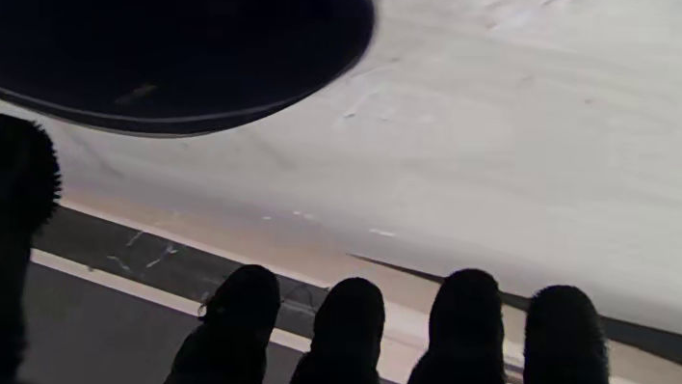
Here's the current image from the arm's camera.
1. I'm trying to figure out how much farther back the spot at (273, 224) is than the spot at (118, 65). Any idea?
Relative to the camera, the spot at (273, 224) is deeper than the spot at (118, 65) by 27.5 cm.
2. Tell me the distance between the camera and the spot at (665, 53).
The distance between the lens and the spot at (665, 53) is 16.5 cm.
3. distance from camera to the spot at (97, 68)?
The depth of the spot at (97, 68) is 17.2 cm.
4. Now determine: the spot at (470, 79) or the spot at (126, 241), which is farther from the camera?
Comparing the spot at (126, 241) and the spot at (470, 79), the more distant object is the spot at (126, 241).
5. How far off is the spot at (112, 67) from whoever took this picture?
The distance between the lens and the spot at (112, 67) is 17.0 cm.
